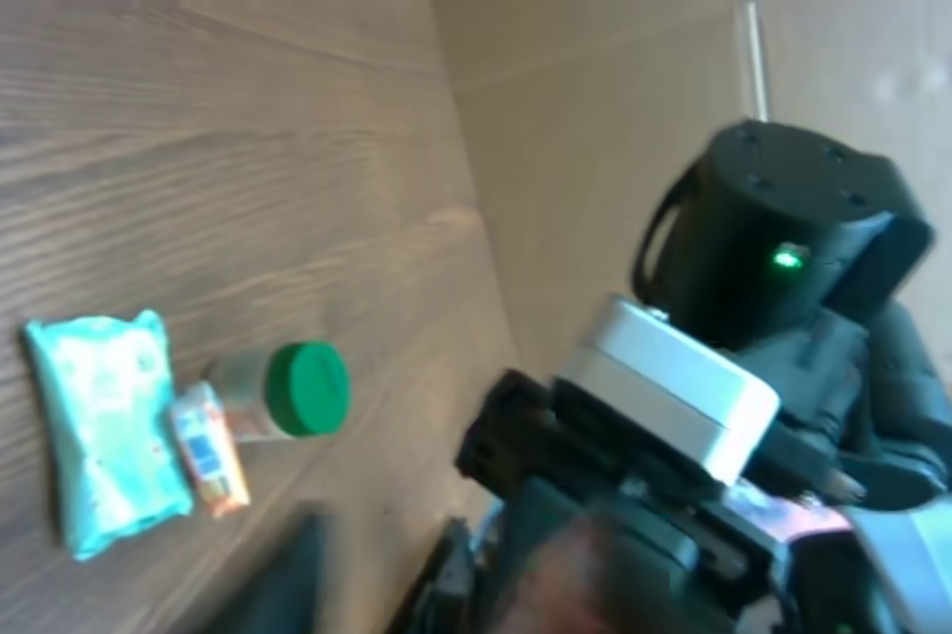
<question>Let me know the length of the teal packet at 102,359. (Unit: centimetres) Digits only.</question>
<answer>12.7</answer>
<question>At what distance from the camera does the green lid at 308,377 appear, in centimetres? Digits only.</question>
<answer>39.0</answer>
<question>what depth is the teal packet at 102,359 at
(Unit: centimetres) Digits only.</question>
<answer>32.9</answer>
